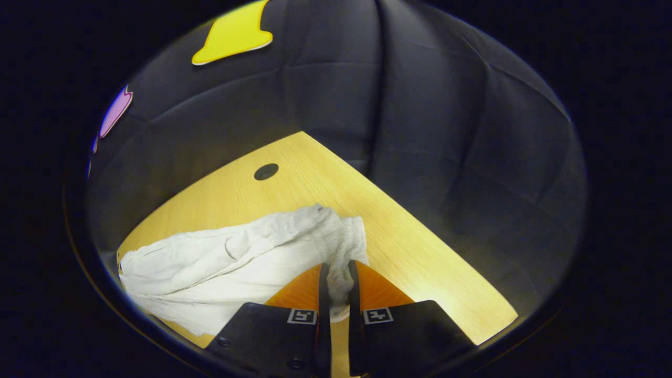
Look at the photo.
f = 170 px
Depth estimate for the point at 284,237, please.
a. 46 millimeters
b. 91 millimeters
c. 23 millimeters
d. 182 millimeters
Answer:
d
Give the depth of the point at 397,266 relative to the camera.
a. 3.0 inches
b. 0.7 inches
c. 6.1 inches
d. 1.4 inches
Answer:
c
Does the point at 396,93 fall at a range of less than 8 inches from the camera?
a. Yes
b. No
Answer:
b
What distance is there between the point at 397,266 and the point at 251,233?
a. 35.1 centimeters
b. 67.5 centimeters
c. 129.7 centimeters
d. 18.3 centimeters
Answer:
d
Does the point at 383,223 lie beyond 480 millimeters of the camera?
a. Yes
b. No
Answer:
b
